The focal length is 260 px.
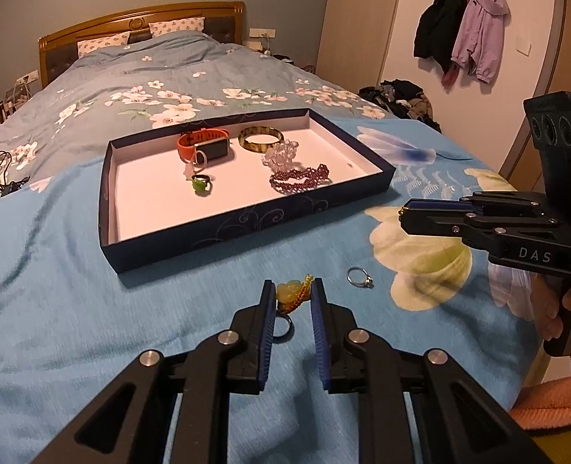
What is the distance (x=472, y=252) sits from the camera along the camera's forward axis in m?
0.23

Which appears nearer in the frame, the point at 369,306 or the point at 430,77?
the point at 369,306

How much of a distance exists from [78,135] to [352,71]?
2233 mm

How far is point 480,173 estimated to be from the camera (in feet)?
1.25

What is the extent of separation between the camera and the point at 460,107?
1.24 m

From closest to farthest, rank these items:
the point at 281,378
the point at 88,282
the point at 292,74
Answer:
the point at 281,378
the point at 88,282
the point at 292,74

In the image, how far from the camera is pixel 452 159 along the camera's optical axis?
1.304 feet

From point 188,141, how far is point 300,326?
26.7cm

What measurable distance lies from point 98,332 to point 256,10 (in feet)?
8.37

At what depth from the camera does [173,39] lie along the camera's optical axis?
1323 millimetres

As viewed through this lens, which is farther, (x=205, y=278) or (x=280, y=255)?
(x=280, y=255)

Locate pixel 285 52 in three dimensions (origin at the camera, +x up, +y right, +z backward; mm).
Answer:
(1769, -8, -2124)

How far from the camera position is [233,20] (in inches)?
63.42

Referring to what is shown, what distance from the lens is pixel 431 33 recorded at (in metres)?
1.06

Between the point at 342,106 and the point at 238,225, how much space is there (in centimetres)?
73.4

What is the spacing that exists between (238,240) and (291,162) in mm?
124

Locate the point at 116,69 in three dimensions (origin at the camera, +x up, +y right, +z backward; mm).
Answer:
(786, -844, -888)

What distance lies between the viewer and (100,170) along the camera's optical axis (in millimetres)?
259

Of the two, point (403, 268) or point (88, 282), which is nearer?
point (88, 282)

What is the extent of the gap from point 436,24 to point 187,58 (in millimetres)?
1567

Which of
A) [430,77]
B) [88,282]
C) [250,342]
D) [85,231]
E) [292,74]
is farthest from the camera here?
[430,77]

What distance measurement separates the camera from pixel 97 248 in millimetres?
184

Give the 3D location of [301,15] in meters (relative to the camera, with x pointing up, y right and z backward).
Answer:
(2.079, 0.139, -1.864)
